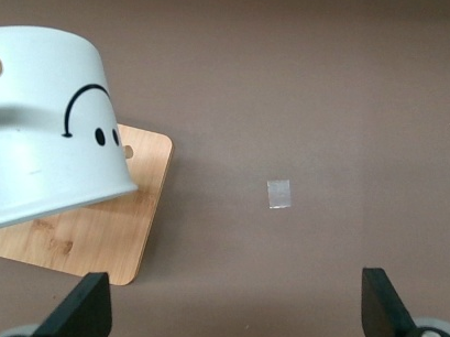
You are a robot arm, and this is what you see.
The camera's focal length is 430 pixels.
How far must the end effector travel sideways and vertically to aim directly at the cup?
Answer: 0.093 m left and 0.050 m up should do it.
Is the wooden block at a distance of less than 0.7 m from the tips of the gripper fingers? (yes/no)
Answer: yes
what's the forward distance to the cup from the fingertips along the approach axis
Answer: 0.025 m along the approach axis.
